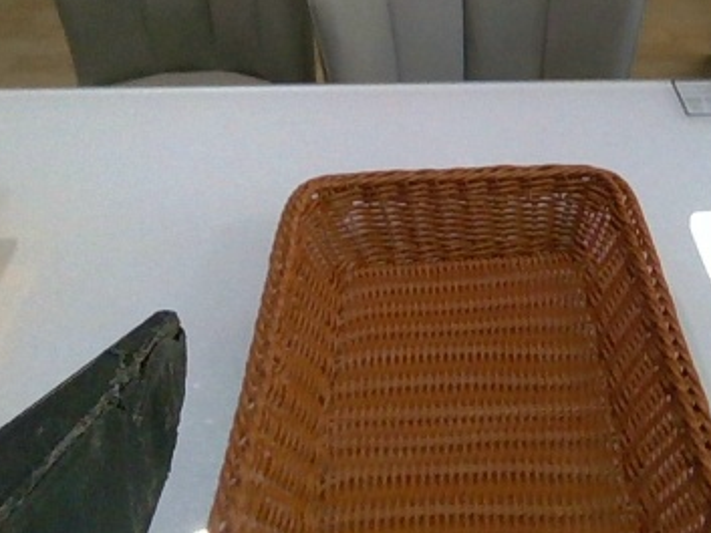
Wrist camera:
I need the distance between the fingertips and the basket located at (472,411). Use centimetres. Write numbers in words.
forty-one centimetres
